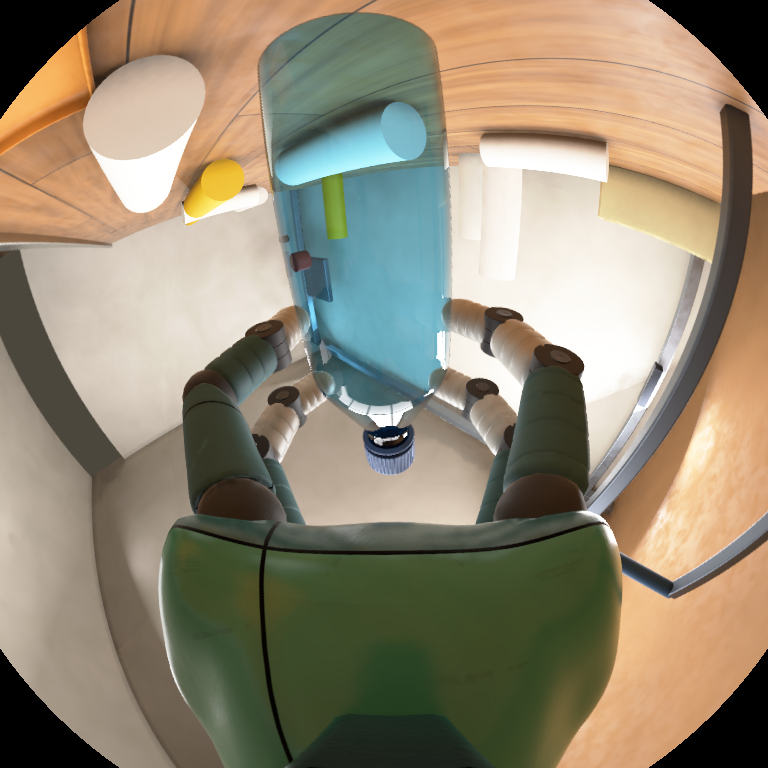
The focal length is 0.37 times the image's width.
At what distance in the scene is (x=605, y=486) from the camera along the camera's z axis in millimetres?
270

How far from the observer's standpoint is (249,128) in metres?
0.27

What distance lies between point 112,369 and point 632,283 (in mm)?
3072

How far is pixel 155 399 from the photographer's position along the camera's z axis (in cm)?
176.7

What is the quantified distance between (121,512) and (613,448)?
10.031 feet

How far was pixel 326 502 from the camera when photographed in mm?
1476

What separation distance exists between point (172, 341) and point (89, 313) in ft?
2.44

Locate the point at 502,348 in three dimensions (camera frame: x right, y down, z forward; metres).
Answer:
(0.042, -0.013, 0.093)

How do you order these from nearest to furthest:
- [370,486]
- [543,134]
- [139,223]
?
[543,134] < [139,223] < [370,486]

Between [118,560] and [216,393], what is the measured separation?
7.292 feet

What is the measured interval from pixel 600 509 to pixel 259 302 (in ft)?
8.12

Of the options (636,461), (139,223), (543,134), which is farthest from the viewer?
(139,223)

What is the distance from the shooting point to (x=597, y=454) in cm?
113.7

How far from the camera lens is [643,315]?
0.74 metres

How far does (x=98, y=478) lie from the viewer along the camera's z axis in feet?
4.75

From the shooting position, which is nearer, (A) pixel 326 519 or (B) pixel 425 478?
(A) pixel 326 519

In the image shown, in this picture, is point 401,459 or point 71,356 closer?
point 401,459

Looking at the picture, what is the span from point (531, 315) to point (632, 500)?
101.8cm

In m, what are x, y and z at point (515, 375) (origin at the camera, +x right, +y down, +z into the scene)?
(0.044, -0.003, 0.088)

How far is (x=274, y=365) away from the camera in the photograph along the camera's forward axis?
3.90 inches

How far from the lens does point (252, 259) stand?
6.380 feet

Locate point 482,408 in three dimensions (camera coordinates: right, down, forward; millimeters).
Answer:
(42, 11, 116)

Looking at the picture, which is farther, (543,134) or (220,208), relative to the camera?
(220,208)
